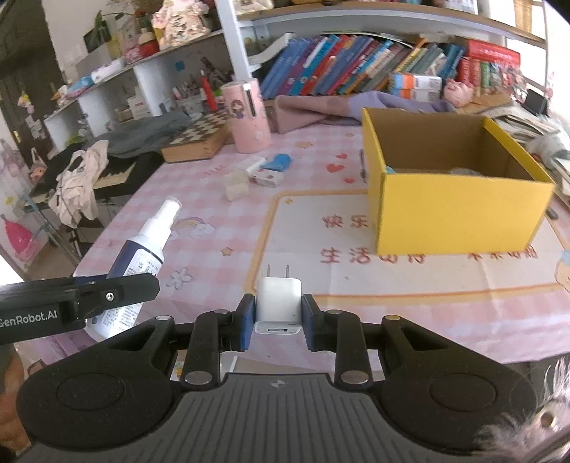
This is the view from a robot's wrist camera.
1. Where in the image can you see a small white packet? Answer 'not visible' if you can't see it.
265,176
2. Is there a white box in view? True or false?
True
3. How far are the pink cylindrical canister located at 245,117 and the surface at 267,309 from each other? (Unit: mm) Number only. Answer 'not visible' if you can't see it.
488
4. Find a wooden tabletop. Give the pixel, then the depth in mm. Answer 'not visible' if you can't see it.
not visible
